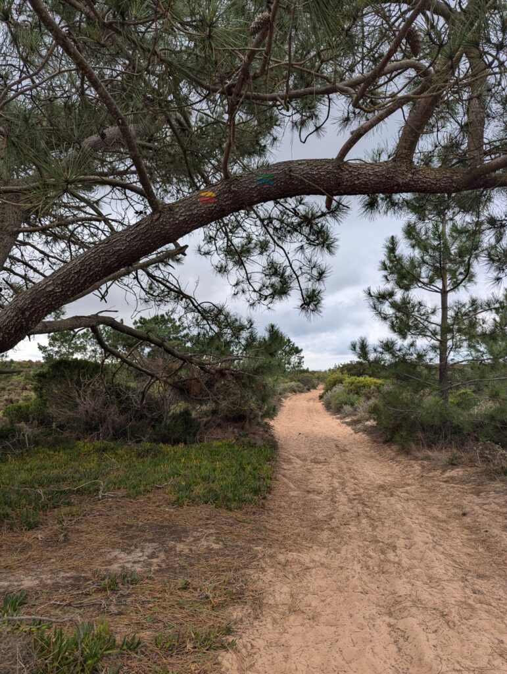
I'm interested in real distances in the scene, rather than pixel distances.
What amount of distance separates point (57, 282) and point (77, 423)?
6.65m

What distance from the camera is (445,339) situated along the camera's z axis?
26.9 feet

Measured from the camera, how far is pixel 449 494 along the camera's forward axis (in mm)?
5582

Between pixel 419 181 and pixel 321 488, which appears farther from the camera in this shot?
pixel 321 488

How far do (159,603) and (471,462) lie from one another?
6.04 meters

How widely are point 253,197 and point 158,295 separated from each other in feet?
11.4

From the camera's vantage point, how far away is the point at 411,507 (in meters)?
5.19

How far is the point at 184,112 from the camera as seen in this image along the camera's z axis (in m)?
4.70

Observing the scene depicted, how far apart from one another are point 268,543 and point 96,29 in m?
4.90

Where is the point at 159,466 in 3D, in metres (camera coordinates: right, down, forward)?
(-1.52, 2.11, 6.48)

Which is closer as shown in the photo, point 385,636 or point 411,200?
point 385,636

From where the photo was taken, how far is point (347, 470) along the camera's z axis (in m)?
7.40

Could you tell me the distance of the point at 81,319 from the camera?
214 inches

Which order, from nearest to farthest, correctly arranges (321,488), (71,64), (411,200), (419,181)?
(419,181), (71,64), (411,200), (321,488)

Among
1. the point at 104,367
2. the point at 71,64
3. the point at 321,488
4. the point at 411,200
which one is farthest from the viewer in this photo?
the point at 104,367

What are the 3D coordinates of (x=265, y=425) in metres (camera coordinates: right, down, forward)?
(0.31, 2.33, 10.53)

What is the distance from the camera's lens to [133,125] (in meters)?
4.63

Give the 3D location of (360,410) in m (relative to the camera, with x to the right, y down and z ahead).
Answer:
(3.91, 2.69, 14.68)

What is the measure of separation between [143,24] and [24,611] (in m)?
4.24

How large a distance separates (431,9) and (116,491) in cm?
600

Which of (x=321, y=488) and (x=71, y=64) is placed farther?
(x=321, y=488)

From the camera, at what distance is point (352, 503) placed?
5410mm

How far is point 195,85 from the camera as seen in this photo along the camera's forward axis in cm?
384
